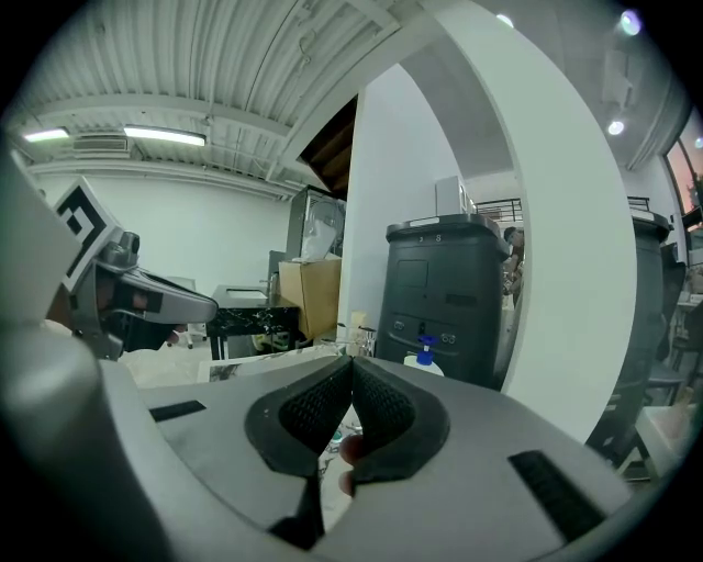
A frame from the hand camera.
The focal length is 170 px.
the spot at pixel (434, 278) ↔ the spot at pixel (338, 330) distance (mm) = 636
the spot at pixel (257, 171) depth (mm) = 2740
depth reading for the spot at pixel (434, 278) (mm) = 646
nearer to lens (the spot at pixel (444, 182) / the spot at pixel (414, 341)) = spot at pixel (414, 341)
